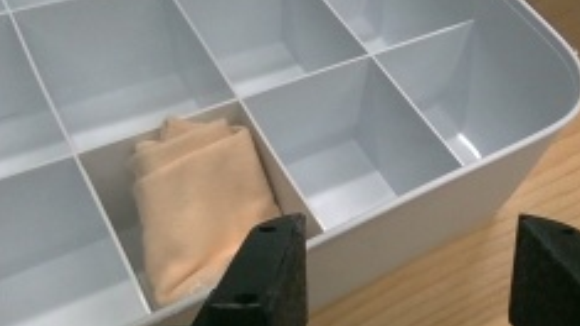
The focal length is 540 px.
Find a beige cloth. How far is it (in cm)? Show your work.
Location: (201, 186)
Edges: (141, 221), (261, 176)
Apparent size = √((261 - 141)² + (221 - 176)²) = 128 px
Actual size ≈ 4.5 cm
Distance = focal length × actual size / apparent size = 540 × 4.5 / 128 = 19.0 cm
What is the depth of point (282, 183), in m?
0.198
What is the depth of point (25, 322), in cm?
20.5
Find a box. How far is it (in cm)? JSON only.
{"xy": [30, 40], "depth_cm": 22.4}
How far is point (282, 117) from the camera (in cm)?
22.9
